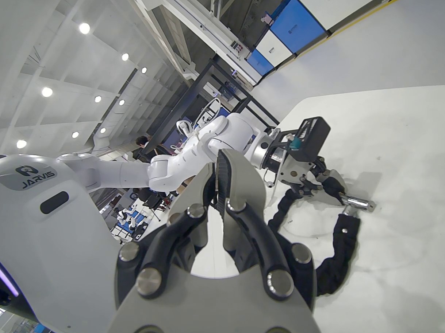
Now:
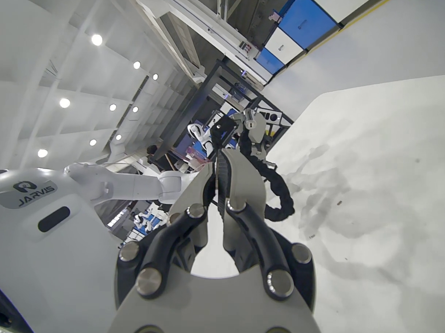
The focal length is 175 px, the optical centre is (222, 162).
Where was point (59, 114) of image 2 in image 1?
[41, 103]
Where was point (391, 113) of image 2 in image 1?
[362, 118]
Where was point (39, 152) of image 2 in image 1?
[17, 142]
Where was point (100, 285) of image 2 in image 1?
[97, 266]
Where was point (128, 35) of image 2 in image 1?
[118, 26]
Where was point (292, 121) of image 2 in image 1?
[278, 122]
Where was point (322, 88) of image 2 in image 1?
[308, 92]
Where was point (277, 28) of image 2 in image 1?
[269, 31]
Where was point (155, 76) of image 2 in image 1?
[144, 70]
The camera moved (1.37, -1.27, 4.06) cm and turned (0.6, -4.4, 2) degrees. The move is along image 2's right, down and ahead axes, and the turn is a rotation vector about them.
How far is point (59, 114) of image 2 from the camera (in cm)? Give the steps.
Same point in image 1: (41, 103)
Lens distortion: too large to triangulate
Depth by eye ≈ 375.3 cm
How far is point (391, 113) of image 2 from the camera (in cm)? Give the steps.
Same point in image 1: (362, 118)
Lens distortion: too large to triangulate
Depth by eye ≈ 33.7 cm
